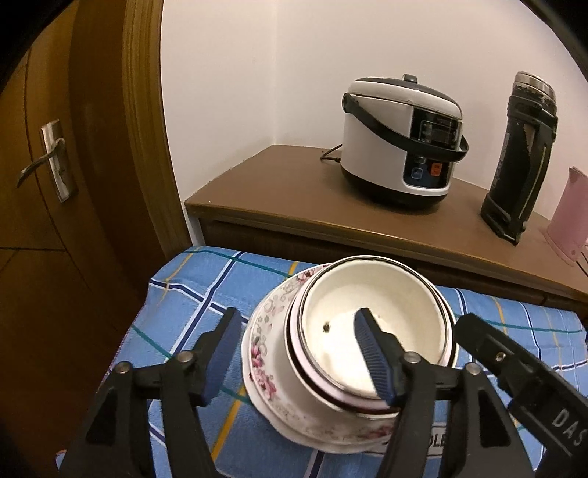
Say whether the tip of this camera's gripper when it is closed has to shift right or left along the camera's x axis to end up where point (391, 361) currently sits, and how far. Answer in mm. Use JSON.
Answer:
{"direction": "right", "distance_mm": 36}

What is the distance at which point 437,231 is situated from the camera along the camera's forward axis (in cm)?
29.4

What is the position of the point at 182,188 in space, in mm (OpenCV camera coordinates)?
(-188, -106, 328)

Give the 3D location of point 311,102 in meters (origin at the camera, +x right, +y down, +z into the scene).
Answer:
(0.043, -0.422, 0.530)

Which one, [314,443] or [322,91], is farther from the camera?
[322,91]

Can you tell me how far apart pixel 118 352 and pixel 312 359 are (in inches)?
9.24

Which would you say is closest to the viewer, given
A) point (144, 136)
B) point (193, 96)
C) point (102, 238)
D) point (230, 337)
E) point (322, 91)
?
point (230, 337)

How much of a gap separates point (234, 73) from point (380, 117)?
320 mm

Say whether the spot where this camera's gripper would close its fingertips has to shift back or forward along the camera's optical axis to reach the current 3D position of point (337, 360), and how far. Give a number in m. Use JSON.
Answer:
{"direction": "forward", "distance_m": 0.035}

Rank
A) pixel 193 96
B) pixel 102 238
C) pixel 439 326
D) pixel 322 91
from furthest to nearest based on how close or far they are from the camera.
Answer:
pixel 322 91 → pixel 102 238 → pixel 193 96 → pixel 439 326

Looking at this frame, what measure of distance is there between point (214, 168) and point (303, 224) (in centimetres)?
23.2

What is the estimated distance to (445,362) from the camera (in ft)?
0.36

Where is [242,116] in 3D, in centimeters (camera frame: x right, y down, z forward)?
(-12.2, -30.9, 43.5)

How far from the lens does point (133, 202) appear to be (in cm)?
26.5

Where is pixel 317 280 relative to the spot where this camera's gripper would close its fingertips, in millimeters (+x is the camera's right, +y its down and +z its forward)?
(15, -16, 27)

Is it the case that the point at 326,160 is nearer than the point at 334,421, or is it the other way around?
the point at 334,421

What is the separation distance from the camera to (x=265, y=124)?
548 millimetres

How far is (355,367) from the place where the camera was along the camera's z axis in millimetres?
163

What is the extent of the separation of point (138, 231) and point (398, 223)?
40.9 centimetres

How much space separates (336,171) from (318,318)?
0.36 m

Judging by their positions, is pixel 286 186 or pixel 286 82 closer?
pixel 286 186

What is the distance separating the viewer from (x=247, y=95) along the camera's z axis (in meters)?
0.42

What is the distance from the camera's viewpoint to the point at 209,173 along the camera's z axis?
1.285 ft

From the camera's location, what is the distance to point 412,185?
29.1 cm

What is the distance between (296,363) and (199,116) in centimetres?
38.9

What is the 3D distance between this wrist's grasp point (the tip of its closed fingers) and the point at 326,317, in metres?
0.06

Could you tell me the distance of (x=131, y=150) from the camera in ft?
0.69
